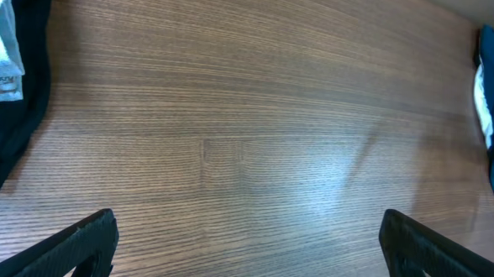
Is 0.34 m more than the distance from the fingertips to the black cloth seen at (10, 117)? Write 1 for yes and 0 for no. 1
